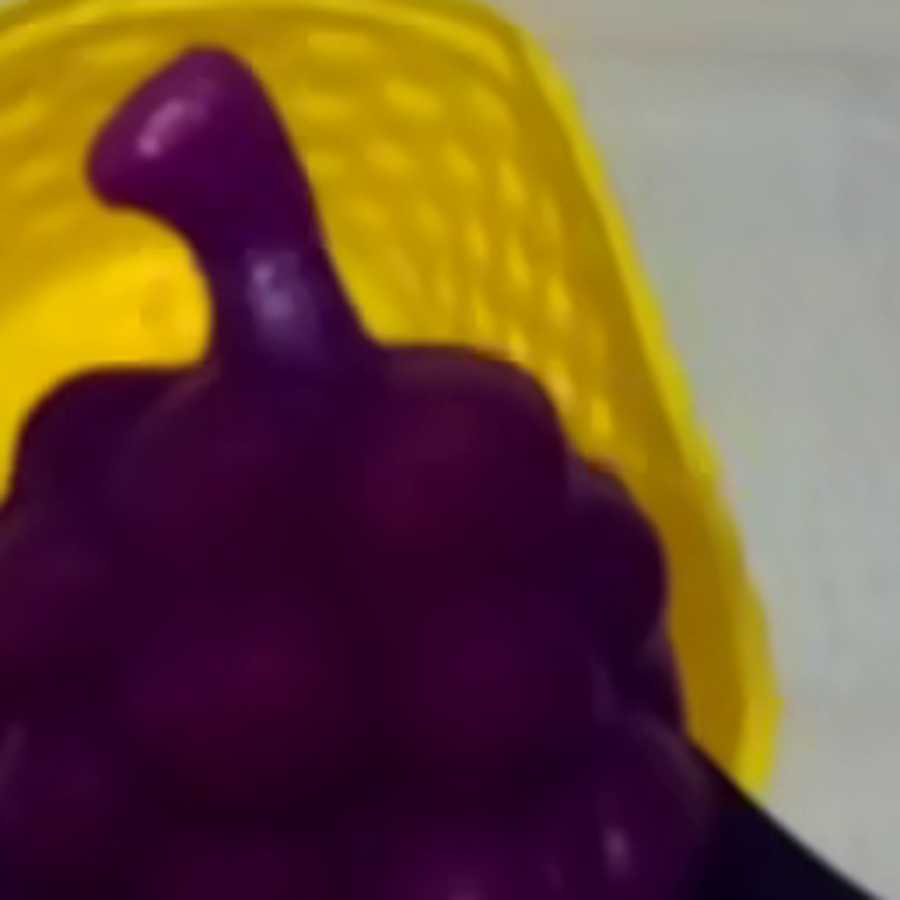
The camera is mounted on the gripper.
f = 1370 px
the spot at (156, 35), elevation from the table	8cm
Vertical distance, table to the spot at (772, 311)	0cm
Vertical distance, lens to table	33cm
